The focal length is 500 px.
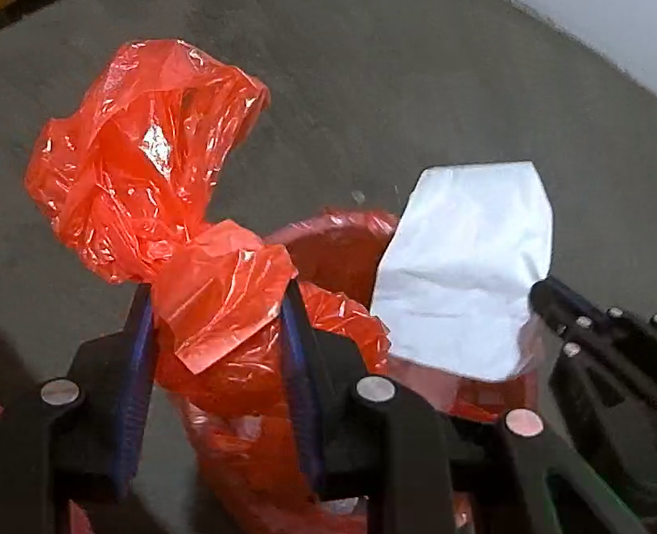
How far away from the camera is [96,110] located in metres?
0.122

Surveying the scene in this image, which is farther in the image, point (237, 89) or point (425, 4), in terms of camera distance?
point (425, 4)

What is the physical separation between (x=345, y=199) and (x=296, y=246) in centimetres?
40.1

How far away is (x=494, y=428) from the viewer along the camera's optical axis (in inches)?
3.11

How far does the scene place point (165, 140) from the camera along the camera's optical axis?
12.5 centimetres

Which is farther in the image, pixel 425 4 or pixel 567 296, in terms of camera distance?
pixel 425 4

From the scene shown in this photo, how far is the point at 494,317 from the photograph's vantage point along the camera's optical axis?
26.7 centimetres

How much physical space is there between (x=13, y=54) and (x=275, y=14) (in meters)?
0.635

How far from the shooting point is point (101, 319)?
618 millimetres

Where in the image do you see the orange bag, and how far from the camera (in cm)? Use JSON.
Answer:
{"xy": [158, 164], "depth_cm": 12.5}

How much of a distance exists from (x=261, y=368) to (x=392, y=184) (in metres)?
0.757

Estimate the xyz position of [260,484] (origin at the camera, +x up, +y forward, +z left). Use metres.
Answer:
(-0.141, 0.297, 0.037)

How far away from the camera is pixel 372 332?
139mm

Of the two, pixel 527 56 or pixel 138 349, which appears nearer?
pixel 138 349

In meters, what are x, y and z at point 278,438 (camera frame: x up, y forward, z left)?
(-0.106, 0.292, 0.026)

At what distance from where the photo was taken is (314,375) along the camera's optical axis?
88 mm

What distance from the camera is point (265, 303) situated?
114 mm

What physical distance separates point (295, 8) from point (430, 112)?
45.6cm
